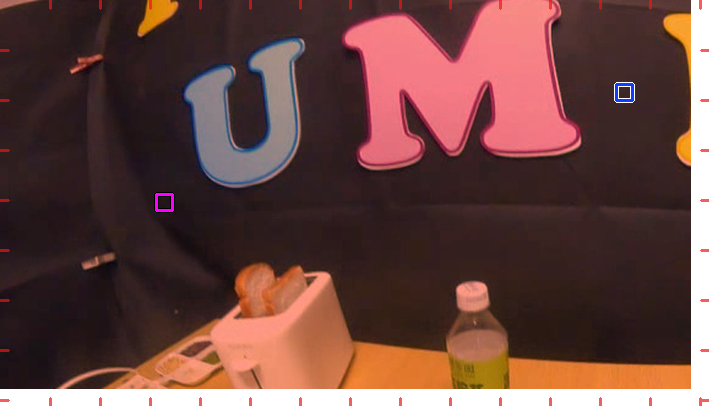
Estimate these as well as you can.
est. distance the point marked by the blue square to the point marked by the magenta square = 39.3 in.
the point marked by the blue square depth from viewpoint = 18.2 in.
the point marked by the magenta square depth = 37.9 in.
